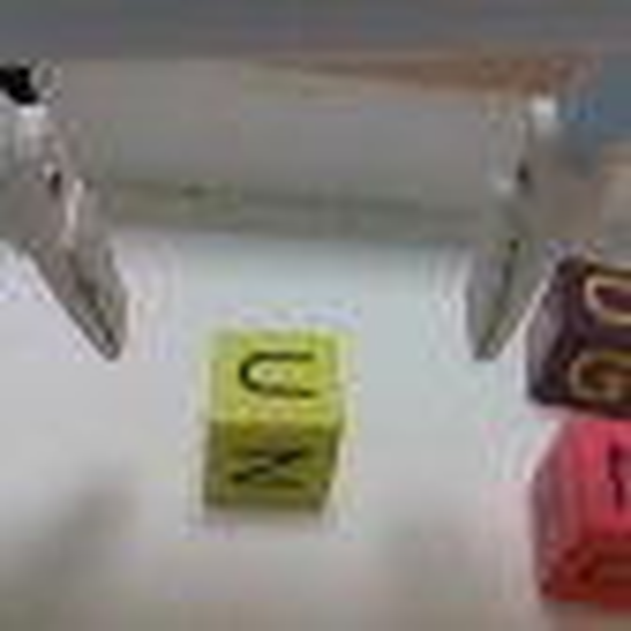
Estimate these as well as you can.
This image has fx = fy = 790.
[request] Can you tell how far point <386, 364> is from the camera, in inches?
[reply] 10.5 in.
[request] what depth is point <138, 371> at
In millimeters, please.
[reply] 250 mm.
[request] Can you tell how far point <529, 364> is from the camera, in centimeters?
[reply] 27.0 cm.
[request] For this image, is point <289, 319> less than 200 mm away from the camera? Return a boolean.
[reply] False
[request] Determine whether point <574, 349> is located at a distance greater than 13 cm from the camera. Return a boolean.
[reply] True
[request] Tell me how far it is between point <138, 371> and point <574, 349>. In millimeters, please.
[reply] 137 mm.
